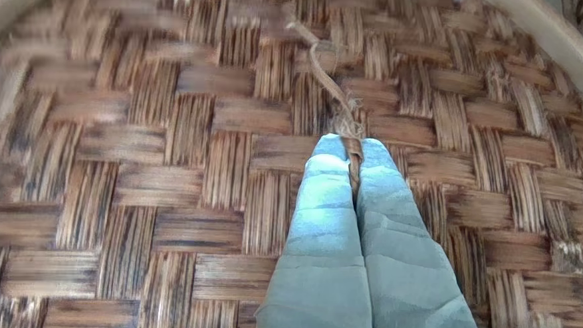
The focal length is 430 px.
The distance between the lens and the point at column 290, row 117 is 154 mm.
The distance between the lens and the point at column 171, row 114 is 149 mm.
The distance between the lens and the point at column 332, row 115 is 155 mm.
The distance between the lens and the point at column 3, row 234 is 128 mm.
